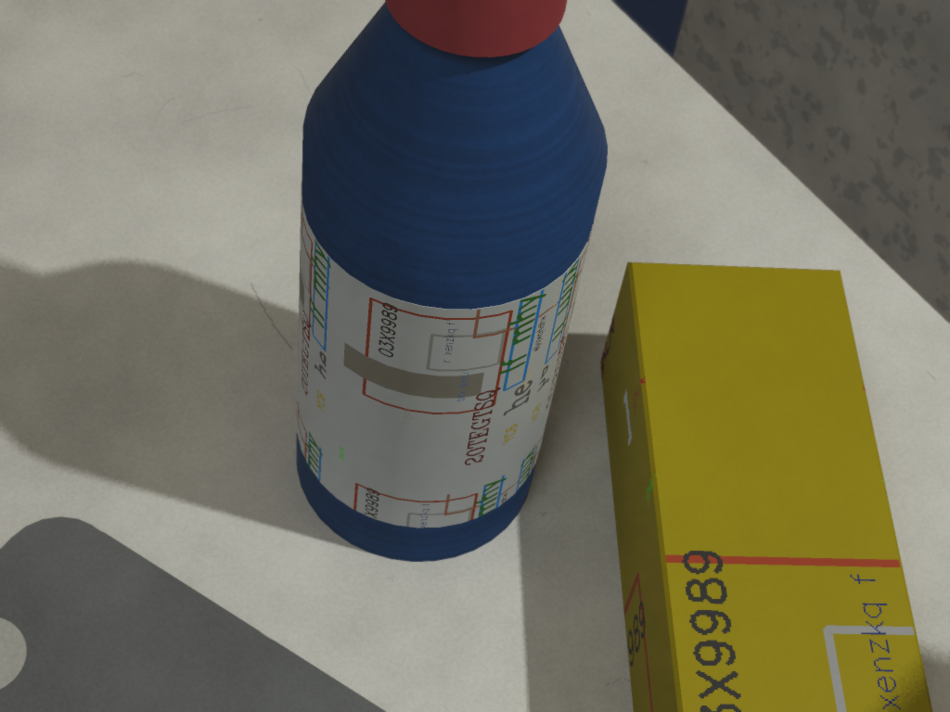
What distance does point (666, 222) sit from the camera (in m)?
0.431

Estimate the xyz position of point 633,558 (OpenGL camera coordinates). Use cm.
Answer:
(3.4, -4.3, -35.2)

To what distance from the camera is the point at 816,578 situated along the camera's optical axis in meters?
0.324

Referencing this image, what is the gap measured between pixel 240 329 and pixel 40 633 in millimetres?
90

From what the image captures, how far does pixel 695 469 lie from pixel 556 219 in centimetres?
7.8

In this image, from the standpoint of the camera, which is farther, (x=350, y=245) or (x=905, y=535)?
(x=905, y=535)

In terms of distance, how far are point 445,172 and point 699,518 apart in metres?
0.099

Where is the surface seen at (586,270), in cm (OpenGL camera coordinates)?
(2.8, 2.2, -41.9)

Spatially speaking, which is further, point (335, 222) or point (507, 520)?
point (507, 520)

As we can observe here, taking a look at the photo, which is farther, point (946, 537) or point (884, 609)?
point (946, 537)

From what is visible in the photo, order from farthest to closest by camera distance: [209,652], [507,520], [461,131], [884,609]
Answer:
1. [507,520]
2. [209,652]
3. [884,609]
4. [461,131]

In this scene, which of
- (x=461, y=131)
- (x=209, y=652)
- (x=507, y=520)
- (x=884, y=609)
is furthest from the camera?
(x=507, y=520)

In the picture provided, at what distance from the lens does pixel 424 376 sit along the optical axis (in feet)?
1.008

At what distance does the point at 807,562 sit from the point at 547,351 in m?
0.067

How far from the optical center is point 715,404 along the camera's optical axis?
347mm

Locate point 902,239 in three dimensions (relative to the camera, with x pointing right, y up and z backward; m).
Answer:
(0.190, 0.052, -0.730)

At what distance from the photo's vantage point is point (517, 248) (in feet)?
0.921

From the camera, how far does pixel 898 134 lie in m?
0.703

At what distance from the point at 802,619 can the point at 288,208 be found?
17.6cm

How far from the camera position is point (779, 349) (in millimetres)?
357

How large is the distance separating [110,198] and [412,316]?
15.1 cm

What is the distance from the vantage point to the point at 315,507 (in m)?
0.367

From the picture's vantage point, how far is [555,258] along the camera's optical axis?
0.953 ft
